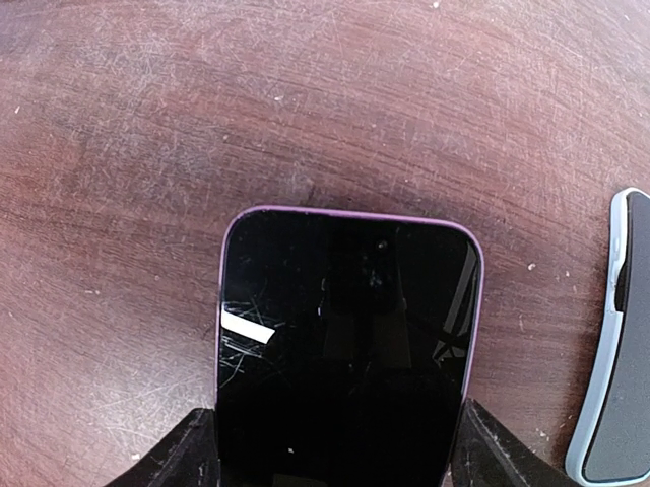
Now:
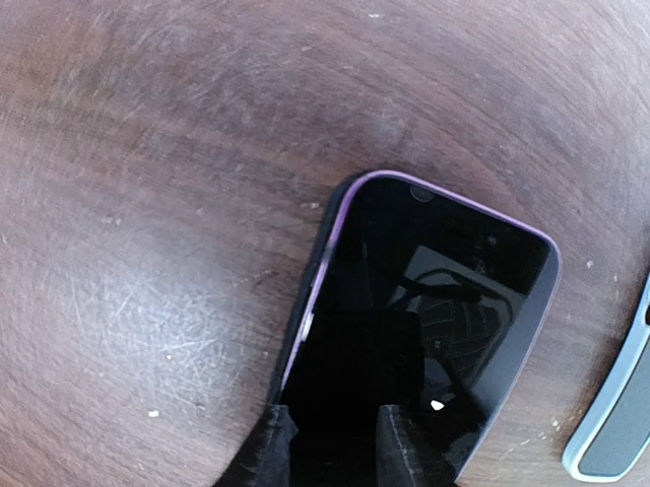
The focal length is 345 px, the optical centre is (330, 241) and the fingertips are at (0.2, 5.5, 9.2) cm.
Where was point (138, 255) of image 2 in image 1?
[114, 317]
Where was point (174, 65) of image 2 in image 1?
[131, 165]
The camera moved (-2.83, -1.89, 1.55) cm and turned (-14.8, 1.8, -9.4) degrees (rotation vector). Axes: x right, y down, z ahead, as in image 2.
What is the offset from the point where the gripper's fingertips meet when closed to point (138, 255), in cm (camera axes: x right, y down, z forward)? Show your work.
Same point in image 1: (114, 317)
Lens distortion: too large to triangulate
Estimated depth ≈ 9.9 cm
Right of the camera ≈ -6.1 cm
Down from the camera ≈ 0.4 cm
Offset = (right, down, depth) − fingertips = (-6.1, 0.4, 9.9) − (0.2, 5.5, 9.2) = (-6.3, -5.1, 0.7) cm
Would the fingertips close on that exact spot? no
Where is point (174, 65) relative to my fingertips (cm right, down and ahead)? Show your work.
Same point in image 1: (131, 165)
Lens distortion: too large to triangulate
Estimated depth ≈ 9.6 cm
Right of the camera ≈ -5.2 cm
Down from the camera ≈ -5.8 cm
Offset = (right, down, depth) − fingertips = (-5.2, -5.8, 9.6) − (0.2, 5.5, 9.2) = (-5.4, -11.3, 0.4) cm
Would the fingertips close on that exact spot? no
